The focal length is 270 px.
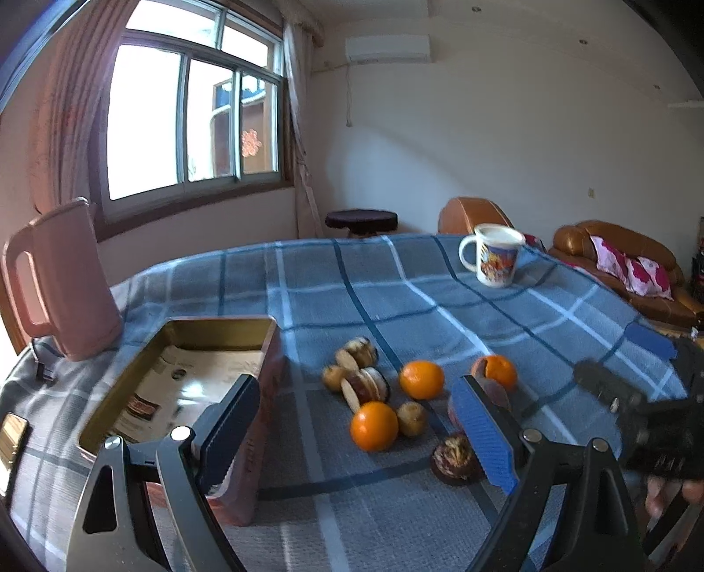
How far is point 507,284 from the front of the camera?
451 millimetres

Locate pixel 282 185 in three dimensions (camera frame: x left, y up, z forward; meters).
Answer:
(0.622, 1.010, 2.115)

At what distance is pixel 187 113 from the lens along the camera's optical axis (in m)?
1.025

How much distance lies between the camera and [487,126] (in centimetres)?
185.1

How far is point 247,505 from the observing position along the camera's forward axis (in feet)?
0.409

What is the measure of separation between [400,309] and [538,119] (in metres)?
2.703

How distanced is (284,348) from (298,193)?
2362 mm

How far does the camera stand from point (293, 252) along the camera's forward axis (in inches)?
18.25

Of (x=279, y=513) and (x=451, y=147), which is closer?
(x=279, y=513)

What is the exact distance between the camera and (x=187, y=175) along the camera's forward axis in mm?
1178

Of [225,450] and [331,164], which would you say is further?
[331,164]

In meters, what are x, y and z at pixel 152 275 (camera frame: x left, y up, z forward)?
(0.372, 0.052, 0.393)

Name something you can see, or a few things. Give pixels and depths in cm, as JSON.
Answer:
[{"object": "desk", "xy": [396, 286], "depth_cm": 44.5}]

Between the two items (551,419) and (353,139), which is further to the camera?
(353,139)

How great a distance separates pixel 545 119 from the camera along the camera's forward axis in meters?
1.601

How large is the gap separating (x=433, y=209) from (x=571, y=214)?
1.477 meters

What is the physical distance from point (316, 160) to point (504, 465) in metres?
2.830

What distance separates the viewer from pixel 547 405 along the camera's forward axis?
197mm
